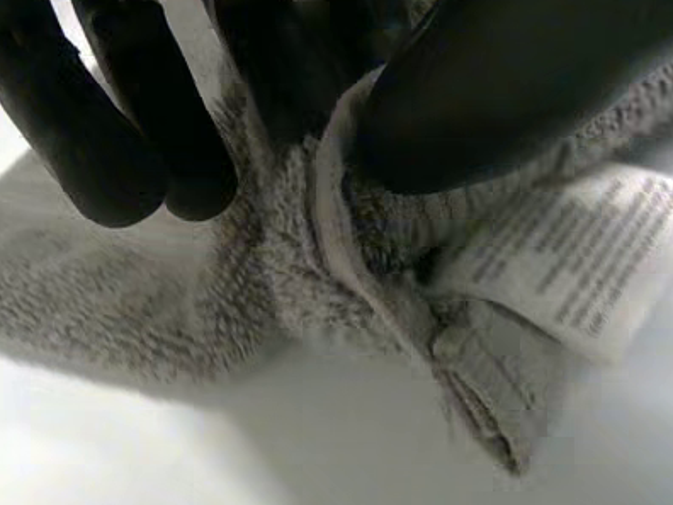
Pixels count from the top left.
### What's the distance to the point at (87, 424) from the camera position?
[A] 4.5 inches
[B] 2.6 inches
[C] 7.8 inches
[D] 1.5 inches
C

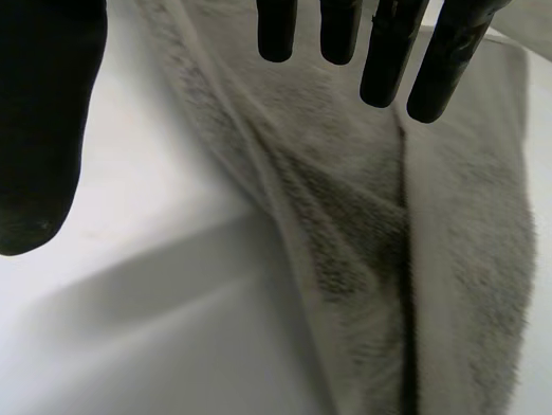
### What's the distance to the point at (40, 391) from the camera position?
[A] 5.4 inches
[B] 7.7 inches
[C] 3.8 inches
B

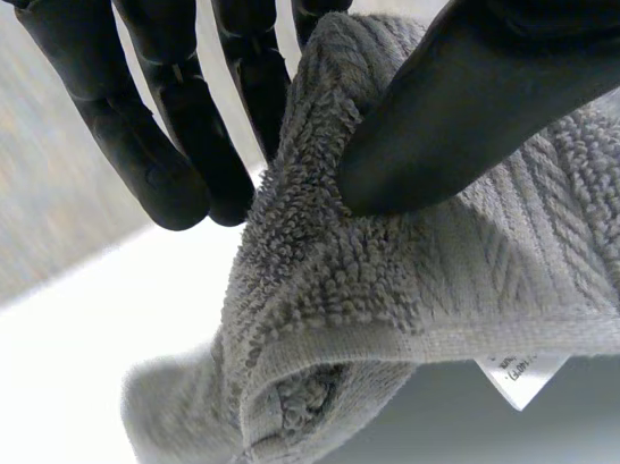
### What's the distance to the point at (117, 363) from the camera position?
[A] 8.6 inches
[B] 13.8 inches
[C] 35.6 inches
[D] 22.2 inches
B

